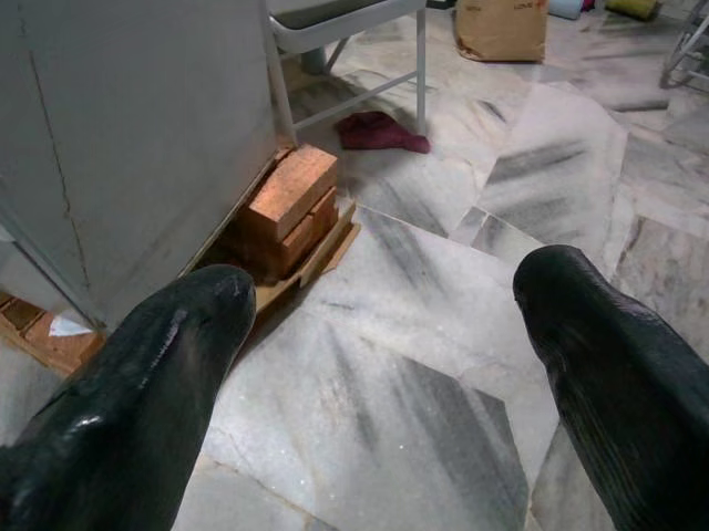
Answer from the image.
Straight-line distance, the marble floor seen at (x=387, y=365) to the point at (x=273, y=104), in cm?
About 53.2 cm
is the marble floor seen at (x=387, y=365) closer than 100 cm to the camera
Yes
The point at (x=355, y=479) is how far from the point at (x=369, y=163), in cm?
About 72.9 cm
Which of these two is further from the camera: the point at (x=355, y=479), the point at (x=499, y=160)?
The point at (x=499, y=160)
